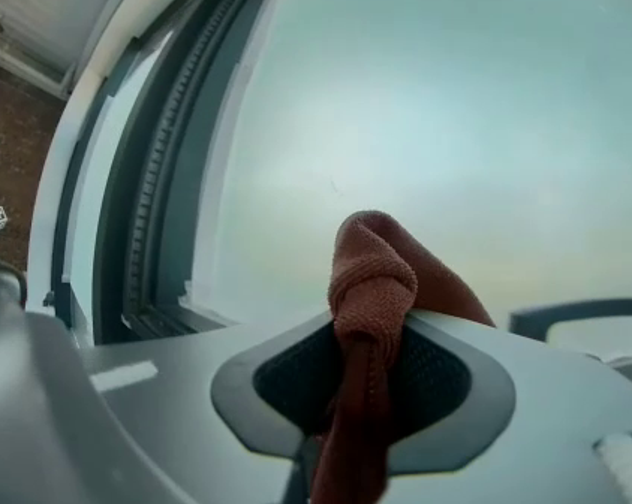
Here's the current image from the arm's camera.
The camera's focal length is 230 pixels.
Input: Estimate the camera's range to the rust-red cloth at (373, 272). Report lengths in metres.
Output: about 0.093 m
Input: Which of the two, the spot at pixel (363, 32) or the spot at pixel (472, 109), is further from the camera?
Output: the spot at pixel (363, 32)
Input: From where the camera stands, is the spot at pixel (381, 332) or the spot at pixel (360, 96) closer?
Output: the spot at pixel (381, 332)
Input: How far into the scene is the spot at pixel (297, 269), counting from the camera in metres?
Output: about 0.236 m
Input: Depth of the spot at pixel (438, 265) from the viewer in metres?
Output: about 0.103 m
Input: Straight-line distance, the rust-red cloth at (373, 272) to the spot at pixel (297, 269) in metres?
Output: about 0.150 m
